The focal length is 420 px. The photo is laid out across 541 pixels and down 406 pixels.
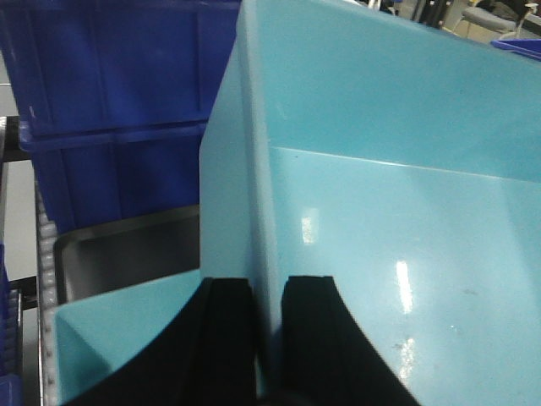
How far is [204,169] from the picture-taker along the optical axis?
0.224 meters

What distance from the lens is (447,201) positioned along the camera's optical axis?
0.862 feet

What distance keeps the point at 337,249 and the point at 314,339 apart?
0.139 meters

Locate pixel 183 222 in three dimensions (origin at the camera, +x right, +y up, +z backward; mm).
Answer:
(-126, -61, -675)

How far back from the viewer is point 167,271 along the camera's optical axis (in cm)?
60.4

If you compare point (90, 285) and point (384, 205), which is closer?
point (384, 205)

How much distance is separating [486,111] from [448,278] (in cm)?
11.7

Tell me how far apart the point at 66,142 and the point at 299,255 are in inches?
16.87

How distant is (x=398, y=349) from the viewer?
0.213 m

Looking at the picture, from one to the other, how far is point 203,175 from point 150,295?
0.722 ft

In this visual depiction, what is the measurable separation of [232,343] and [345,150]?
0.170 meters

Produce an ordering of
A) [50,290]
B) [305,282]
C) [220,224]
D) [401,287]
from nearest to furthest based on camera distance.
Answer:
[305,282], [220,224], [401,287], [50,290]

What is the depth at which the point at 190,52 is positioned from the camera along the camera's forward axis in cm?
53.6

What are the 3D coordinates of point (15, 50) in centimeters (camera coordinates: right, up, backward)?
(-25.7, 14.0, -44.0)

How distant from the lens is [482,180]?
289mm

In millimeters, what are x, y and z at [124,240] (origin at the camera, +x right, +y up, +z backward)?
(-205, -85, -631)

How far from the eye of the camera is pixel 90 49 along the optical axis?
0.474 meters

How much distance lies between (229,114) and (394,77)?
101 mm

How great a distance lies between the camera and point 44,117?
50.9 cm

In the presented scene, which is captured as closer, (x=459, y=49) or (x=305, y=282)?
(x=305, y=282)

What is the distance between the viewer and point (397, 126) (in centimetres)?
22.8

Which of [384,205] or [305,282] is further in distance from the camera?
[384,205]

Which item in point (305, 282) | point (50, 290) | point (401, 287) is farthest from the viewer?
point (50, 290)
